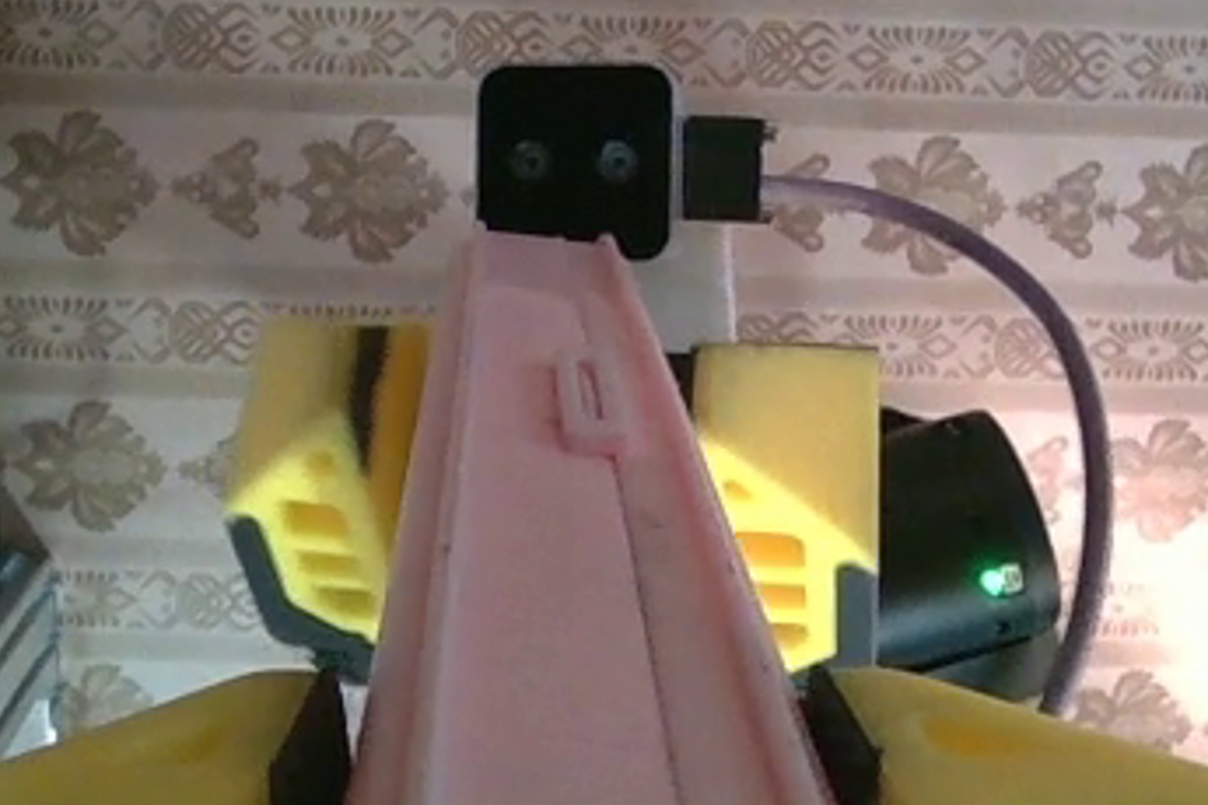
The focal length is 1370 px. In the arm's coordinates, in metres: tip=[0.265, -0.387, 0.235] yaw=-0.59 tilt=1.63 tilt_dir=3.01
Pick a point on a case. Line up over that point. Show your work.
Case: pixel (558, 722)
Going straight down, the gripper lands: left of the picture
Error right in the picture ≈ 0.015 m
Error up in the picture ≈ -0.006 m
Picture right, in the arm's axes = (cos(yaw), sin(yaw)) = (cos(-0.59), sin(-0.59)) = (0.831, -0.556)
Picture up, in the arm's axes = (-sin(yaw), cos(yaw)) = (0.556, 0.831)
Move = error right × picture right + error up × picture up = 0.015 × (0.831, -0.556) + (-0.006) × (0.556, 0.831) = (0.009, -0.013) m
Goal = tip + move = (0.265, -0.387) + (0.009, -0.013) = (0.274, -0.400) m
Length of the move = √(0.009² + (-0.013)²) = 0.016 m
Lined up to begin with (within 0.02 m)? 0.016 < 0.02, so yes
